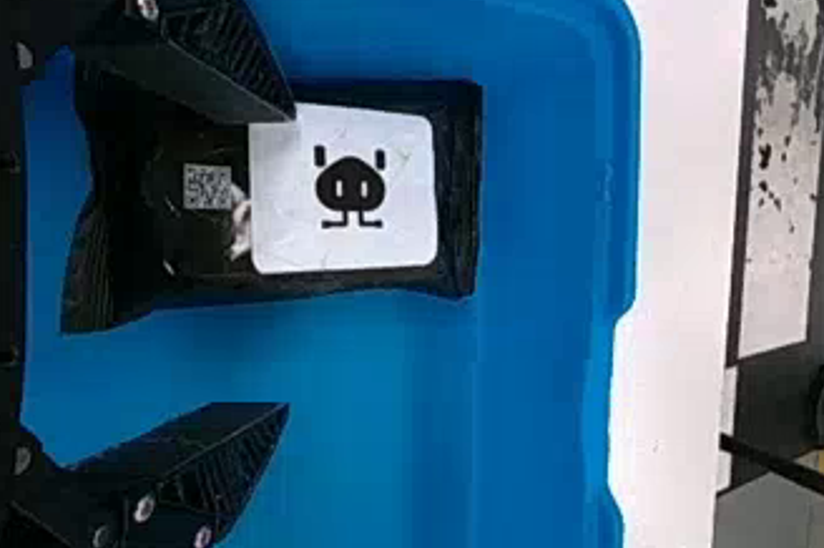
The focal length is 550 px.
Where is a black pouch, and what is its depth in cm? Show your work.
Location: (320, 204)
Edges: (91, 198), (475, 218)
Size in pixels = √((475 − 91)² + (218 − 198)²) = 385 px
Actual size ≈ 13.2 cm
Distance from the camera = focal length × actual size / size in pixels = 550 × 13.2 / 385 = 18.9 cm
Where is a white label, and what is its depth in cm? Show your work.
Location: (342, 162)
Edges: (253, 190), (434, 183)
Size in pixels = √((434 − 253)² + (190 − 183)²) = 181 px
Actual size ≈ 6.6 cm
Distance from the camera = focal length × actual size / size in pixels = 550 × 6.6 / 181 = 20.1 cm
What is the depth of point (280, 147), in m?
0.174
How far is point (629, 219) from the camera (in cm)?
20.3
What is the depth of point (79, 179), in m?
0.176
